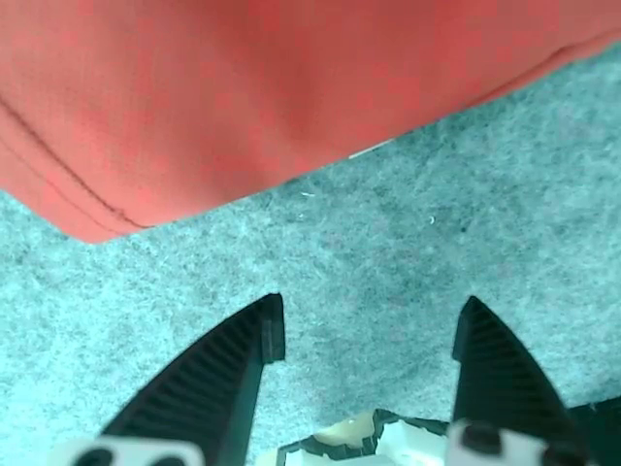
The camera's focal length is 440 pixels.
A string stretched from point 125,429 to point 571,375 would measure 21.2 cm.
Between point 182,147 and point 571,375, the object deeper in the scene is point 571,375.
From the lens, point 268,306 is about 12.1 cm away.
